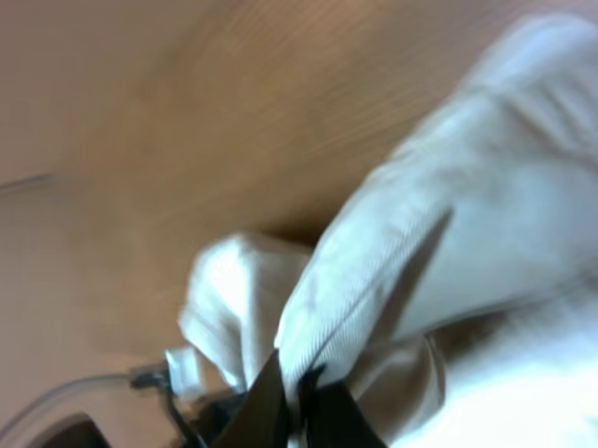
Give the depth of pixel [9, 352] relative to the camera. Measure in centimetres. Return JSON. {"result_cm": 79.9}
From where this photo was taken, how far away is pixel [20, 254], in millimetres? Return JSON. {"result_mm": 830}
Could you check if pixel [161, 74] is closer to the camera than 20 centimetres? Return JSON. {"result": false}
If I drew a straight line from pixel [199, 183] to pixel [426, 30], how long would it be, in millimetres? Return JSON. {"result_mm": 287}
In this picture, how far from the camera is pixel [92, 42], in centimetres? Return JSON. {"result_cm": 35.1}
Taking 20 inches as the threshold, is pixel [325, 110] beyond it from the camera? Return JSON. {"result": false}
